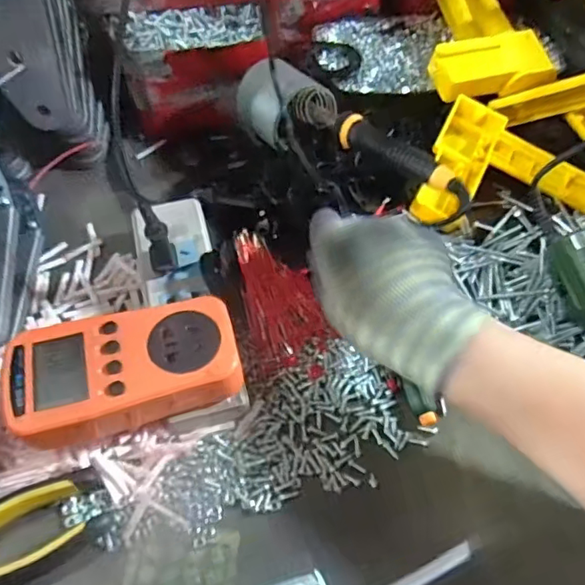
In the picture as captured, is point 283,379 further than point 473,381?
Yes

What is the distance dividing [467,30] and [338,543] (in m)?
0.456

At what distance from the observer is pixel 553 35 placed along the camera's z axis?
0.519 metres

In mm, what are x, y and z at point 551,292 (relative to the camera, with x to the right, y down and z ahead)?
(199, 0, 395)

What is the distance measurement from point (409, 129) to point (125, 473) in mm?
358

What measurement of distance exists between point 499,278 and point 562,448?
0.176m

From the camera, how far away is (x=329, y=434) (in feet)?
1.143

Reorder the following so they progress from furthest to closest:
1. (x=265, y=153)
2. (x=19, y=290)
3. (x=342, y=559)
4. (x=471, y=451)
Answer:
1. (x=265, y=153)
2. (x=19, y=290)
3. (x=471, y=451)
4. (x=342, y=559)

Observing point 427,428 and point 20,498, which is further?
point 427,428

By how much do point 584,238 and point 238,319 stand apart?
0.261 metres

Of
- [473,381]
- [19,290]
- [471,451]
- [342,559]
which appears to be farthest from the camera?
[19,290]

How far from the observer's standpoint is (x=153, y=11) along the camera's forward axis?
482mm

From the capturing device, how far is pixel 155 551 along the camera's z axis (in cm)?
30.8

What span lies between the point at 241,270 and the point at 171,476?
143 millimetres

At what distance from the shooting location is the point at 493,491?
32.5 centimetres

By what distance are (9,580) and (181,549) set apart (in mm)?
92

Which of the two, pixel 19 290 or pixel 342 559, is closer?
pixel 342 559

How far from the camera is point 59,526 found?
31.9 cm

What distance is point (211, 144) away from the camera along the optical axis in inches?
20.10

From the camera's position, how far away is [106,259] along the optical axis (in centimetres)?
43.1

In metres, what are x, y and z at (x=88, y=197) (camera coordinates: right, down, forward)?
(-0.166, -0.076, 0.459)

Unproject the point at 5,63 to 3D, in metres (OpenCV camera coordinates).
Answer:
(-0.187, -0.149, 0.377)

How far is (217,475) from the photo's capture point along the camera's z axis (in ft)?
1.074
